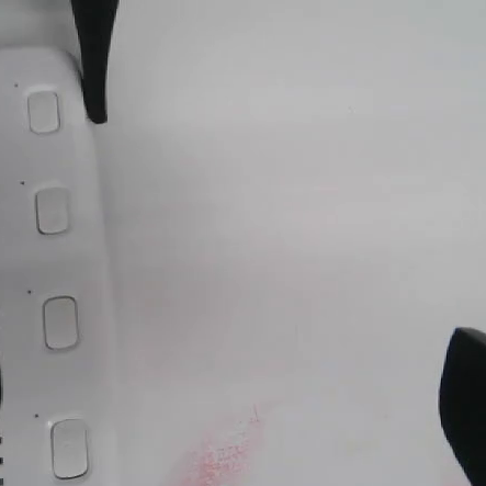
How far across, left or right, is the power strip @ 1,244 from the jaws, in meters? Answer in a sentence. To line the gripper up with the power strip @ 1,244, it needs to move 0.079 meters left.
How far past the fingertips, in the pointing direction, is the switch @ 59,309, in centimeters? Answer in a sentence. Along the gripper's pointing direction, the switch @ 59,309 lies ahead of the fingertips by 7.3 centimeters.
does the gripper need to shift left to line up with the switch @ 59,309 Yes.
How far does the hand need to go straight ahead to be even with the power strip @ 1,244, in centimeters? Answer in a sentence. Looking down the gripper's axis, the fingertips are behind the power strip @ 1,244 by 8.8 centimeters.
